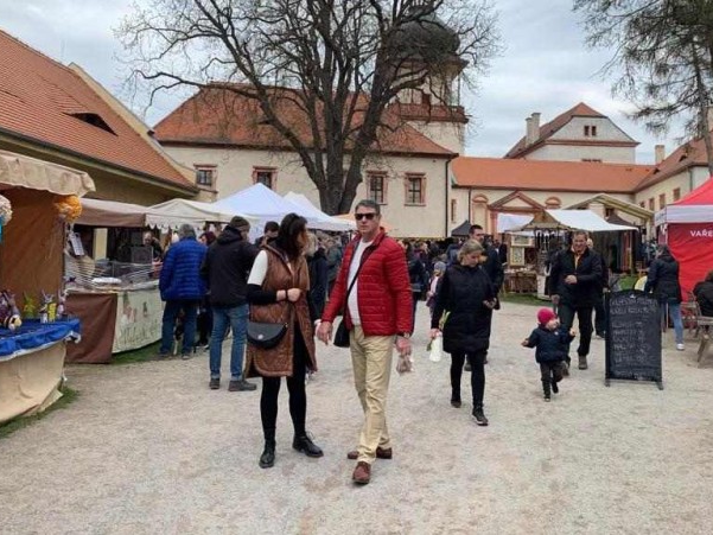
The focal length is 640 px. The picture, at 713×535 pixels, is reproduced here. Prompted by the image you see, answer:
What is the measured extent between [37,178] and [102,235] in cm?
1270

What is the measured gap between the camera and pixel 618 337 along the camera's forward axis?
755 centimetres

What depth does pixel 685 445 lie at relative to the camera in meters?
5.07

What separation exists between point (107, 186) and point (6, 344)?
12.8 meters

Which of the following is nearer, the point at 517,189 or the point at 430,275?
the point at 430,275

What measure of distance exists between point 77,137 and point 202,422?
1249 cm

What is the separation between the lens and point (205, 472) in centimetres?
462

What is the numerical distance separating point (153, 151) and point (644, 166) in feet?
142

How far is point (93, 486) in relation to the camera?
4370 mm

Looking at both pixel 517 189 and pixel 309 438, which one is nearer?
pixel 309 438

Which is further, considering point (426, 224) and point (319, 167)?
point (426, 224)

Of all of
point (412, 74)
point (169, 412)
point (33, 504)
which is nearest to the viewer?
point (33, 504)

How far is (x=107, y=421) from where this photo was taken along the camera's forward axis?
604 cm

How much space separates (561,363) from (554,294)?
1658mm

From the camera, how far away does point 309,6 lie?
24.6 m

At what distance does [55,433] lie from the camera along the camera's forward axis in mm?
5658

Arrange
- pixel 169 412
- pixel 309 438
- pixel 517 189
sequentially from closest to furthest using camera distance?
pixel 309 438 → pixel 169 412 → pixel 517 189

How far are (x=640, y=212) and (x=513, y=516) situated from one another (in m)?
23.6

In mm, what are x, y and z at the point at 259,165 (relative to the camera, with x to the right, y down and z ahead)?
(-5548, -5860, 37292)

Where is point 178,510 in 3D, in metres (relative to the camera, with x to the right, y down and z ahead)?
(-1.07, 1.47, 3.95)

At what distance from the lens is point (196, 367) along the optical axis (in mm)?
8693

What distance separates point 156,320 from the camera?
10747 mm

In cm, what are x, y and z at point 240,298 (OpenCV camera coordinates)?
(-131, 35, 736)
